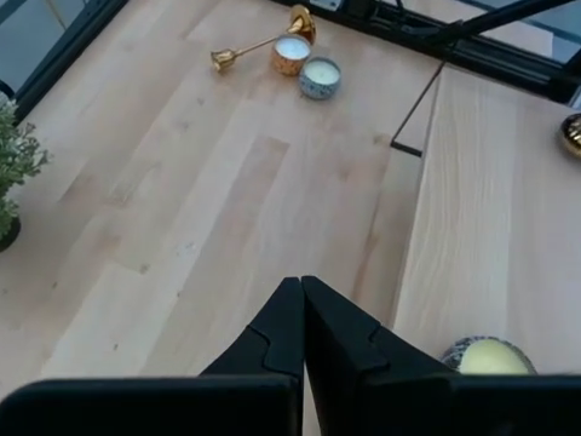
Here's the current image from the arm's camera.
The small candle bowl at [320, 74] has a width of 6.2 cm.
